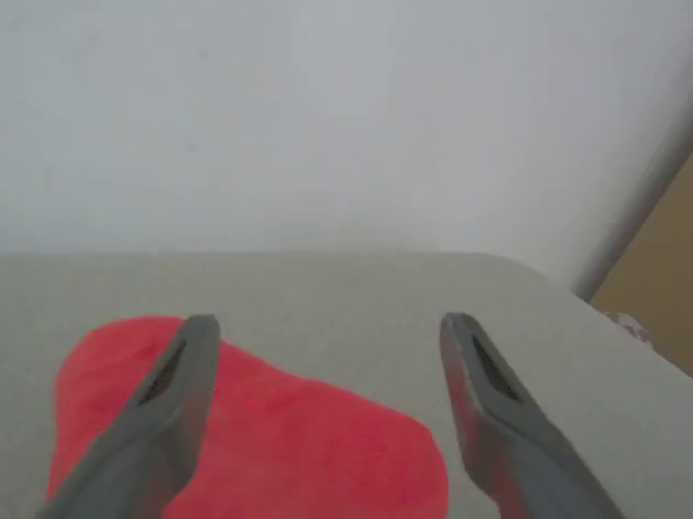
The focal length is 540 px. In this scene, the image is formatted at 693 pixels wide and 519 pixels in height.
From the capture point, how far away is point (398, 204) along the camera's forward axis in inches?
28.86

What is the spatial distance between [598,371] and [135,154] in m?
0.452

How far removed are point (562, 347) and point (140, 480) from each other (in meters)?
0.446

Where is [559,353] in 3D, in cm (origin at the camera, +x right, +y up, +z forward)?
(17.4, -7.8, 44.8)

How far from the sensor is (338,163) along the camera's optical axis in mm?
640

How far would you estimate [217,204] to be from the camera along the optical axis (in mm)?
588

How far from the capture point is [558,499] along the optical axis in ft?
0.217

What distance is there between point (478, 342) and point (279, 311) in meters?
0.282

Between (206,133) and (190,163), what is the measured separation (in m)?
0.036

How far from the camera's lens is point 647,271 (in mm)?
1037

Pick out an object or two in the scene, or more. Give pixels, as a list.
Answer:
- shorts (298,510)

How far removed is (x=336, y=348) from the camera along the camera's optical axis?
35.0 cm

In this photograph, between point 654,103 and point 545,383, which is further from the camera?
point 654,103

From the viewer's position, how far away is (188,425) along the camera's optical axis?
83 mm

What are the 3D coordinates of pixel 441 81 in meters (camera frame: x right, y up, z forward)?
(0.110, 0.210, 0.640)

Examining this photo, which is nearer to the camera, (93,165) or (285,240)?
(93,165)

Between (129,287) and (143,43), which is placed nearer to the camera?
(129,287)

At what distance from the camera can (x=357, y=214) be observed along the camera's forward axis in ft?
2.325
